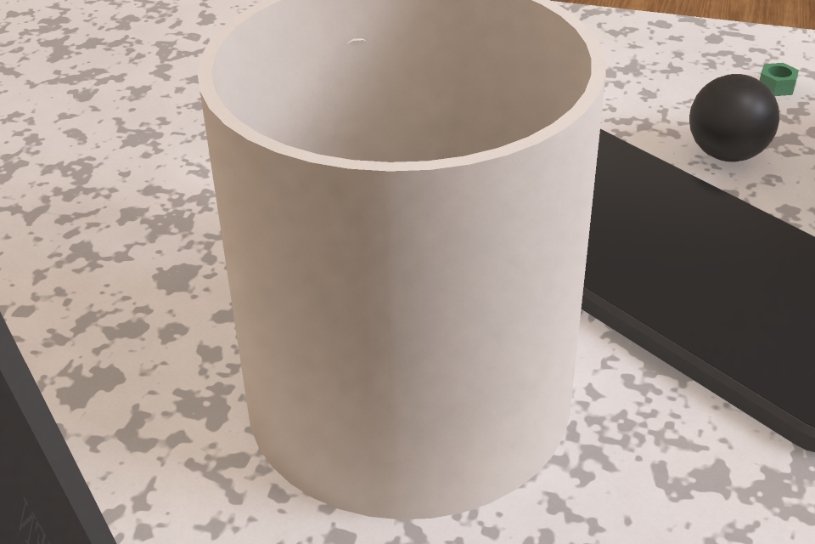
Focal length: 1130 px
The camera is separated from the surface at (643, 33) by 46.4 centimeters.
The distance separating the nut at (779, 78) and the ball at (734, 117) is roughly 6.3 centimeters.
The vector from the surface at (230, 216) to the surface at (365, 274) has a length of 3.5 centimeters.
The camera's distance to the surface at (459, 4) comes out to 27.6 centimeters.
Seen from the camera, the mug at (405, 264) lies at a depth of 22.3 centimeters.
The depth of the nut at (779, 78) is 42.0 centimeters.
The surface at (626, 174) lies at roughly 37.0 centimeters from the camera.
